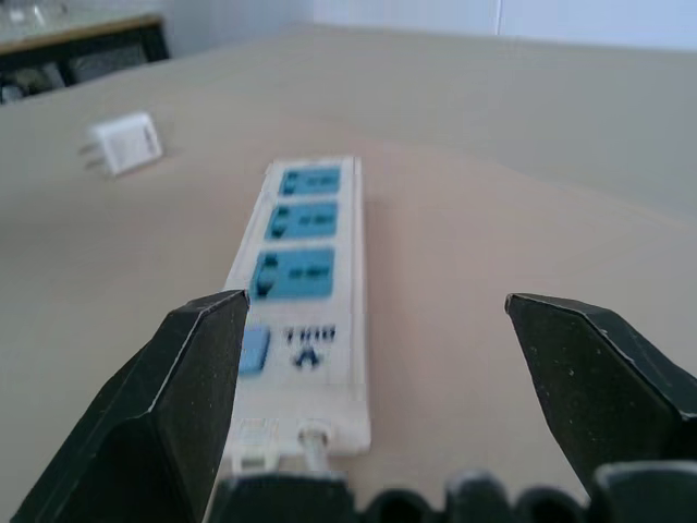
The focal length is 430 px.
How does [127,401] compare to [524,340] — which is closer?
[127,401]

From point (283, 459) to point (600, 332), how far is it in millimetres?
111

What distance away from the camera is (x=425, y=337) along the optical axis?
20.6 cm

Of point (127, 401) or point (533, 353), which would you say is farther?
point (533, 353)

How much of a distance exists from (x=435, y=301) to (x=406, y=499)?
178mm

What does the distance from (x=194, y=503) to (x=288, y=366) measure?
0.08 meters

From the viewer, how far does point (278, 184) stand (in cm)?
26.1

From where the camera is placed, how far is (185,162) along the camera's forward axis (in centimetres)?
39.2

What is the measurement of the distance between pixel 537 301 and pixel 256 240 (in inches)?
6.04

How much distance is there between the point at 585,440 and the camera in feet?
0.25

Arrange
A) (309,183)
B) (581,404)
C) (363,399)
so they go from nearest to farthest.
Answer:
1. (581,404)
2. (363,399)
3. (309,183)

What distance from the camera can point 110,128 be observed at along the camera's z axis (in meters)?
0.35

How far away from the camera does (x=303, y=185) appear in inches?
10.15

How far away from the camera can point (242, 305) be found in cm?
10.1

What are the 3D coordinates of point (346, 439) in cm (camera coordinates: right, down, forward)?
(0.1, 5.8, 13.9)

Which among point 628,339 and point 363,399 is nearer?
point 628,339

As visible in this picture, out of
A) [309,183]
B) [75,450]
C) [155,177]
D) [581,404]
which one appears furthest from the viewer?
[155,177]

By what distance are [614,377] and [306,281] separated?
0.13 metres

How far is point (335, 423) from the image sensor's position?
137 millimetres

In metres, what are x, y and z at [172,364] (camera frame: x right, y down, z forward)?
(-0.025, 0.015, 0.064)

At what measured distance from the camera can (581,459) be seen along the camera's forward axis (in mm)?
77

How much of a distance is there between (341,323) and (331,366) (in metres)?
0.02

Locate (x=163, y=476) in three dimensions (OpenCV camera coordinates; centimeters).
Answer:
(-2.6, 3.1, 6.1)
